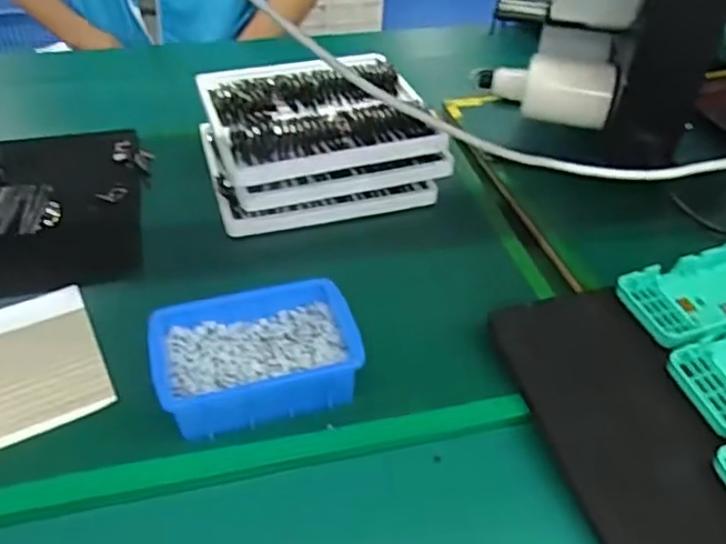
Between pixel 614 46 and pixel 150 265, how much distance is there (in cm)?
58.7

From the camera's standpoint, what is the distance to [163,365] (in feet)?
1.555

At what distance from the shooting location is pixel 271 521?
1.630ft

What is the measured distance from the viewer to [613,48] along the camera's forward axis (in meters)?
0.784

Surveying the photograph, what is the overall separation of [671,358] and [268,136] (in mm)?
412

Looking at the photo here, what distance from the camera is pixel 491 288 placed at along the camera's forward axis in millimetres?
606

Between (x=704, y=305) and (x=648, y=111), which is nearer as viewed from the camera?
(x=704, y=305)

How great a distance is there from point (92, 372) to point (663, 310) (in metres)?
0.482

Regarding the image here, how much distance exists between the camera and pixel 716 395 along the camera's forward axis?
0.506m

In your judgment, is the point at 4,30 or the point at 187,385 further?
the point at 4,30

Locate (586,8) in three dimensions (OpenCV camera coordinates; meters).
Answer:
(0.233, -0.274, 0.685)

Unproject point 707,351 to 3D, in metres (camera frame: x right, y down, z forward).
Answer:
(0.278, 0.064, 0.531)

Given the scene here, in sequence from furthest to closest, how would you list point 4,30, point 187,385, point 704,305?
point 4,30, point 704,305, point 187,385

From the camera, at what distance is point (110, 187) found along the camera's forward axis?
70.3 centimetres

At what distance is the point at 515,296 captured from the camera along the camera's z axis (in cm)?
60.4

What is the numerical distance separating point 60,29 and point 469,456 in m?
1.039

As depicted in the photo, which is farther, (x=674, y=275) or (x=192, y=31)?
(x=192, y=31)

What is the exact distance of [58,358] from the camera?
54.8 centimetres

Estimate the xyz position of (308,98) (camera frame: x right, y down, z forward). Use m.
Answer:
(-0.060, -0.190, 0.722)

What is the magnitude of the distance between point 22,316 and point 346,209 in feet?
1.052

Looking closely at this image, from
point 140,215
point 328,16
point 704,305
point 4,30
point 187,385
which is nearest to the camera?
point 187,385

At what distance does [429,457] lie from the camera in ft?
1.638

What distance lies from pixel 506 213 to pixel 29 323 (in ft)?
1.558
